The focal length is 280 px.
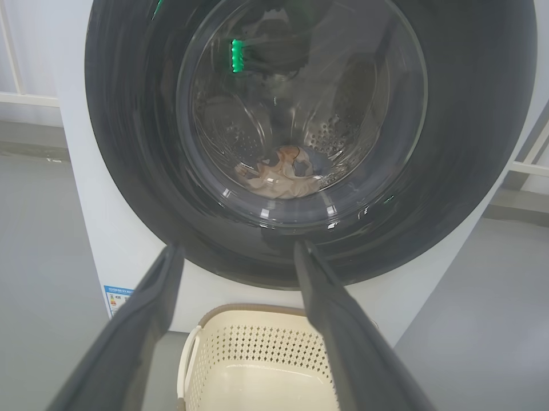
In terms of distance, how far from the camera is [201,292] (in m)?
0.49

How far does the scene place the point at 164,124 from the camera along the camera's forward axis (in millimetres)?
352

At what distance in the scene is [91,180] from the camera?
1.243 feet

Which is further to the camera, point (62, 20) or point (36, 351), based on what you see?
point (36, 351)

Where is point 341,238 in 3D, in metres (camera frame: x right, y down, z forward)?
(0.096, 0.048, 0.406)

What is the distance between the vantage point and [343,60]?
1.084ft

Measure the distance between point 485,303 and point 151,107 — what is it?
1.01m

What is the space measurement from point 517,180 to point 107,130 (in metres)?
2.01

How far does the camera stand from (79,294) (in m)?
0.61

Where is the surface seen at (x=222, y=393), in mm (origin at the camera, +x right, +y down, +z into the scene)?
(-95, 351, 489)

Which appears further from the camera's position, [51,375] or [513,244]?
[513,244]

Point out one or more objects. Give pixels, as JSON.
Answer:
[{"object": "perforated steel drum", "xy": [338, 131]}]

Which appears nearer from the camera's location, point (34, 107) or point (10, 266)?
point (10, 266)

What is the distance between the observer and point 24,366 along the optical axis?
0.45 metres

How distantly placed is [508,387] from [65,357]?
0.93 metres

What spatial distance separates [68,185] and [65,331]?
689mm

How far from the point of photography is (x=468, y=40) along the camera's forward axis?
11.43 inches

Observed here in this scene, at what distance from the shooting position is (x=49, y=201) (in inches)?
35.39
